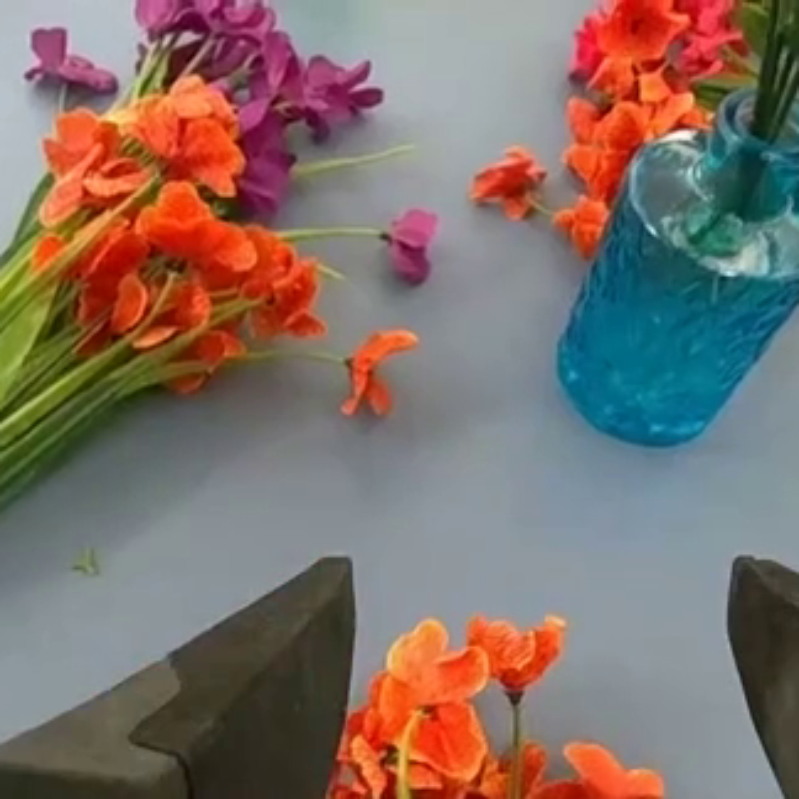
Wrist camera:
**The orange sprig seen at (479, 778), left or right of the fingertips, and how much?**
9 mm to the left.

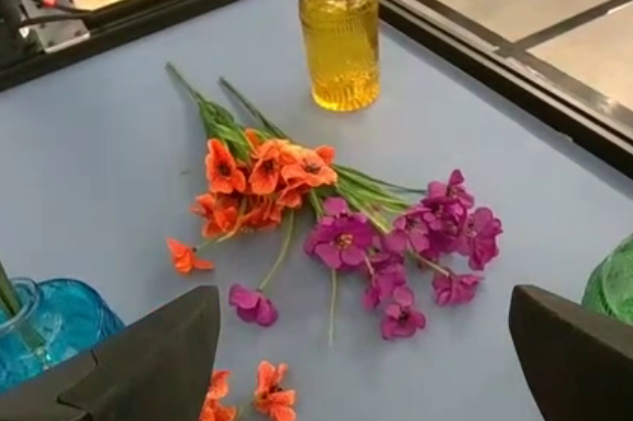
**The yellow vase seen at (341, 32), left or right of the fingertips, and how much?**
3 mm to the left.

